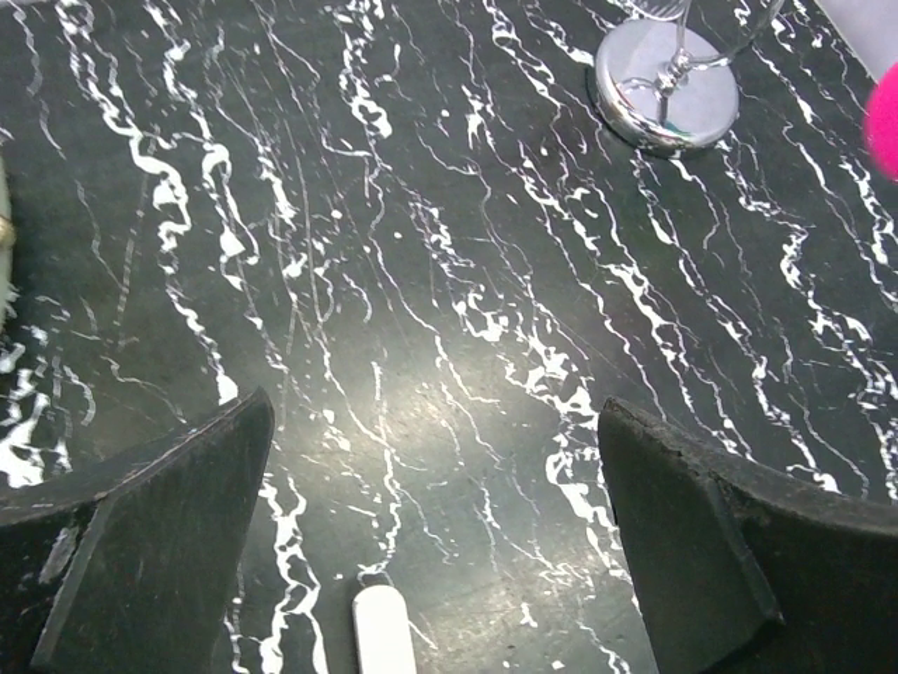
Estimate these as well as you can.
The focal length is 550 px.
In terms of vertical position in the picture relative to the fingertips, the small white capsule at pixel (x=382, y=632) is further down.
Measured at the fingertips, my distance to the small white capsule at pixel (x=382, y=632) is 211 mm.
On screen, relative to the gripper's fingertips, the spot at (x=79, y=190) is higher.
